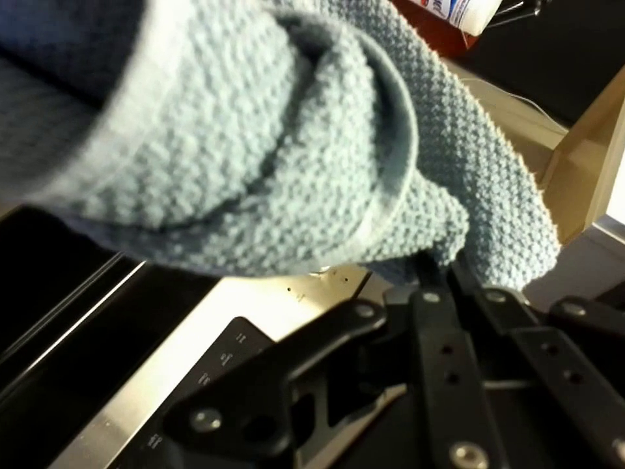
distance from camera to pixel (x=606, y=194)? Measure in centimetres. roughly 51.1 centimetres
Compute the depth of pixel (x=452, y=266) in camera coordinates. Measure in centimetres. roughly 14.8 centimetres
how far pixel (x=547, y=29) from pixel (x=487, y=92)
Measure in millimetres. roughly 154 millimetres
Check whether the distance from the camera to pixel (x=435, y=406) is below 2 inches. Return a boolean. false
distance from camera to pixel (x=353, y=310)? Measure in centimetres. roughly 11.9 centimetres
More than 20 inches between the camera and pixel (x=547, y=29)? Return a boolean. true
